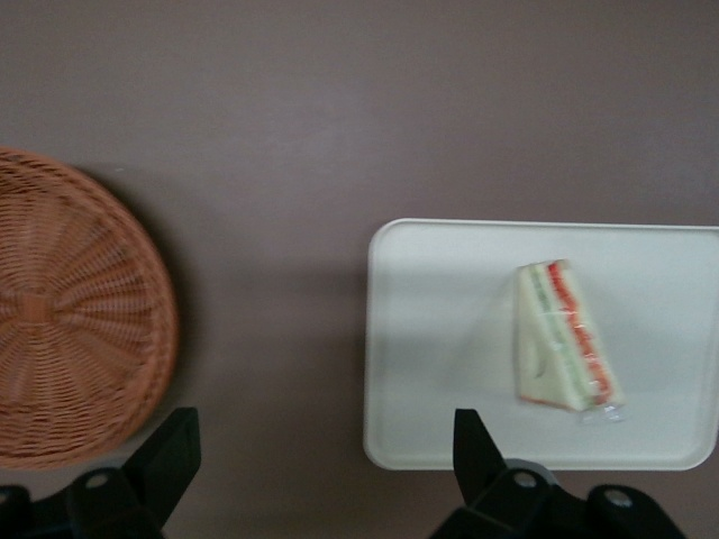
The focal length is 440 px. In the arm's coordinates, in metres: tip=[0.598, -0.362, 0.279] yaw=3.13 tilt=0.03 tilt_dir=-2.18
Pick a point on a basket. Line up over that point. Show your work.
Basket: pixel (88, 313)
Spot straight below the gripper: (344, 288)
Gap right in the image ≈ -0.248 m
Gap up in the image ≈ -0.018 m
Image right, in the arm's axes = (cos(yaw), sin(yaw)) = (cos(3.13), sin(3.13)) = (-1.000, 0.012)
Image up, in the arm's axes = (-sin(yaw), cos(yaw)) = (-0.012, -1.000)
Move = gap right × image right + gap up × image up = -0.248 × (-1.000, 0.012) + (-0.018) × (-0.012, -1.000) = (0.248, 0.015) m
Target = tip + move = (0.598, -0.362) + (0.248, 0.015) = (0.846, -0.347) m
Distance to move = √(0.248² + 0.015²) = 0.248 m
Already lined up (within 0.02 m)? 0.248 ≥ 0.02, so no
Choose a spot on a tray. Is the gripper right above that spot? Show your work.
Tray: pixel (440, 308)
Spot straight below the gripper: (344, 288)
Gap right in the image ≈ 0.097 m
Gap up in the image ≈ -0.021 m
Image right, in the arm's axes = (cos(yaw), sin(yaw)) = (cos(3.13), sin(3.13)) = (-1.000, 0.012)
Image up, in the arm's axes = (-sin(yaw), cos(yaw)) = (-0.012, -1.000)
Move = gap right × image right + gap up × image up = 0.097 × (-1.000, 0.012) + (-0.021) × (-0.012, -1.000) = (-0.097, 0.022) m
Target = tip + move = (0.598, -0.362) + (-0.097, 0.022) = (0.501, -0.340) m
Distance to move = √((-0.097)² + 0.022²) = 0.099 m
Lined up (within 0.02 m)? 0.099 ≥ 0.02, so no
